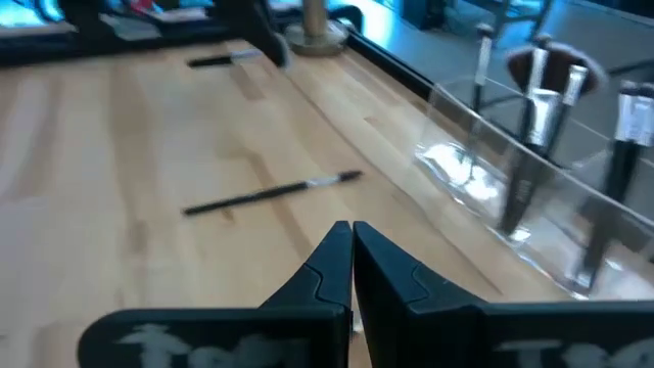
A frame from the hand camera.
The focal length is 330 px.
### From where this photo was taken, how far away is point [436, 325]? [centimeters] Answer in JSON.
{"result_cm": 4.9}

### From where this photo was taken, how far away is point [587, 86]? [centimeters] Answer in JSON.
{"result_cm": 24.6}

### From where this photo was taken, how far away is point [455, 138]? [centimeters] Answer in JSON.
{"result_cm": 29.3}

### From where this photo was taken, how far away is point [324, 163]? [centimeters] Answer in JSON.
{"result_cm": 32.3}

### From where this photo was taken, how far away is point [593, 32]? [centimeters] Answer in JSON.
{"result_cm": 327.0}

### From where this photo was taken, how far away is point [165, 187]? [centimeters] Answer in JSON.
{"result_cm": 28.7}

